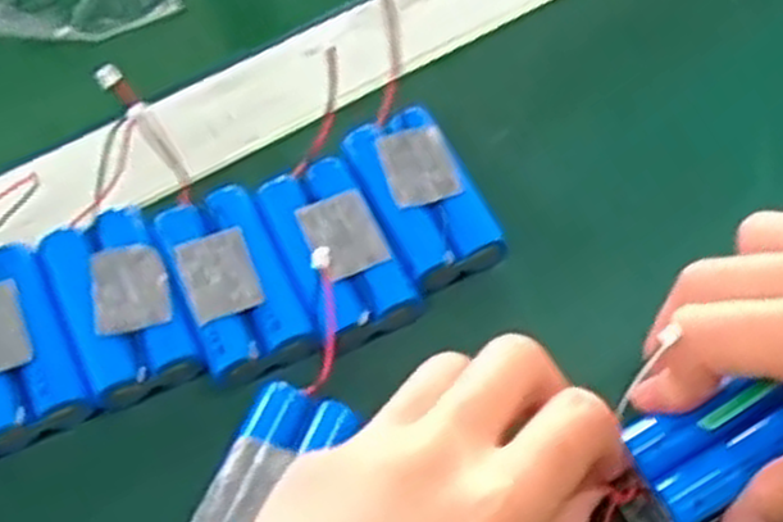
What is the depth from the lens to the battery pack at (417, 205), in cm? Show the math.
Edge pixels: (368, 123), (459, 279)
Physical size parallel to the image plane: about 6.5 cm
Size in the image = sqrt((459 - 368)^2 + (279 - 123)^2) = 181 px
Focal length: about 990 px
Distance from the camera = focal length * physical size / size in the image = 990 * 6.5 / 181 = 35.6 cm
